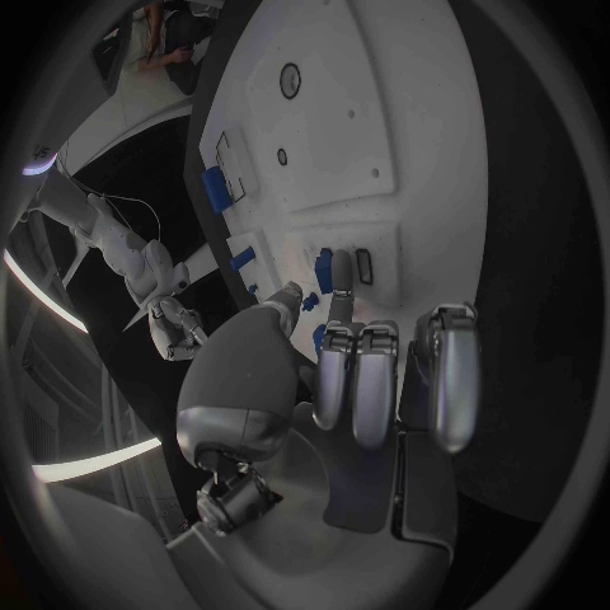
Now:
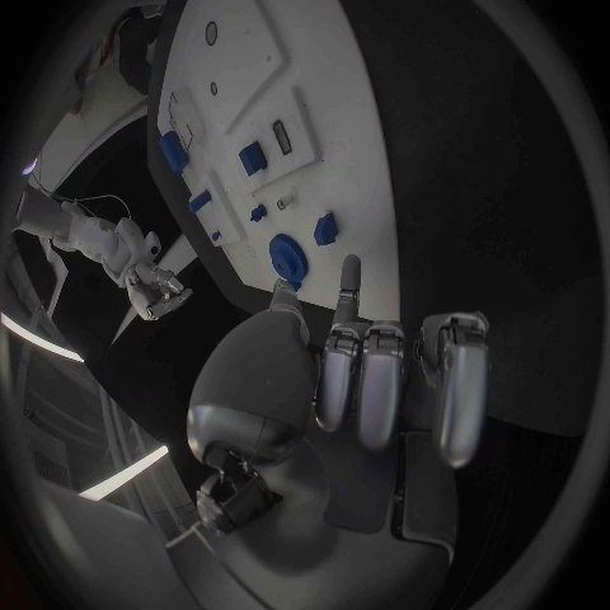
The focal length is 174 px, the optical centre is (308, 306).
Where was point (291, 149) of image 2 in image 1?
[372, 283]
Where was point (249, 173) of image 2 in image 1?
[317, 283]
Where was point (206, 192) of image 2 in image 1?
[250, 249]
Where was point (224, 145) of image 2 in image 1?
[281, 217]
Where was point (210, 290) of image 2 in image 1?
[227, 303]
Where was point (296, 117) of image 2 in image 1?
[389, 261]
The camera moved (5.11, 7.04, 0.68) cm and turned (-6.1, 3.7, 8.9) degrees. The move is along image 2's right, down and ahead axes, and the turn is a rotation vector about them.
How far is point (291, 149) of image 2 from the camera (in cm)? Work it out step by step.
Same point in image 1: (372, 283)
Lens distortion: too large to triangulate
Depth ≈ 12.3 cm
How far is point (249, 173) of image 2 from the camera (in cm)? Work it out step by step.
Same point in image 1: (317, 283)
Lens distortion: too large to triangulate
Depth ≈ 14.4 cm
